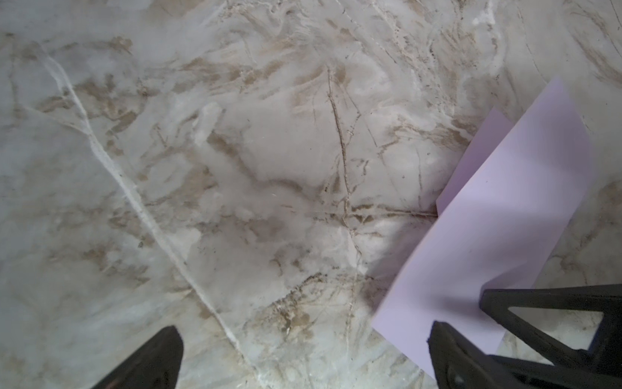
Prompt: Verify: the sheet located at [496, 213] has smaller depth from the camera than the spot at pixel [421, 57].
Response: Yes.

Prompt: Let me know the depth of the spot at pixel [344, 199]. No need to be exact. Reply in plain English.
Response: The estimated depth of the spot at pixel [344, 199] from the camera is 180 mm.

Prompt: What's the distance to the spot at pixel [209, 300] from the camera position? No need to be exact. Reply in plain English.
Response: The photo places the spot at pixel [209, 300] at a depth of 153 mm.

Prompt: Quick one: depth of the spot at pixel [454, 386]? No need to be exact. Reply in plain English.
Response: The range from the camera to the spot at pixel [454, 386] is 81 mm.

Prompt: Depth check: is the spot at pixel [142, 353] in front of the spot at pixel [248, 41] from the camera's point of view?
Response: Yes.

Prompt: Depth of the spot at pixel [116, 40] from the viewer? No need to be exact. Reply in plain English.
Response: The depth at the spot at pixel [116, 40] is 164 mm.

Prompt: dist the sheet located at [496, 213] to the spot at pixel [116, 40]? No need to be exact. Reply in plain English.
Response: distance from the sheet located at [496, 213] to the spot at pixel [116, 40] is roughly 277 mm

